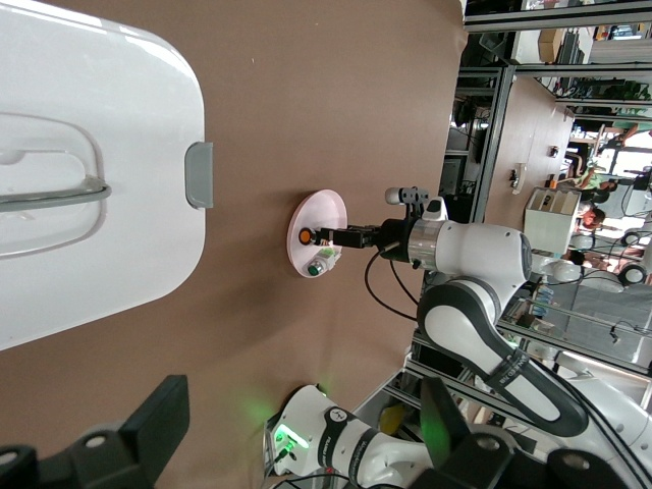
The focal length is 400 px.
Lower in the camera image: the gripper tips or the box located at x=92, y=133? The gripper tips.
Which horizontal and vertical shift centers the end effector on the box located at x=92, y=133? 17.2 cm left, 13.8 cm up.
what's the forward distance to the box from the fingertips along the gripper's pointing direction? 14.9 cm.
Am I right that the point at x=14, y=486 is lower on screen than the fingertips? Yes.
